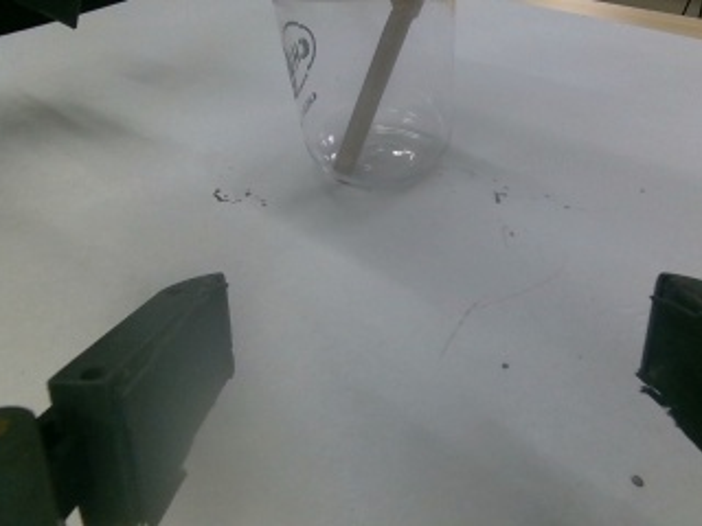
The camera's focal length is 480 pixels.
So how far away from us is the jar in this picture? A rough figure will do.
Around 189mm.
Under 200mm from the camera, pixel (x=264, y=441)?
Yes.
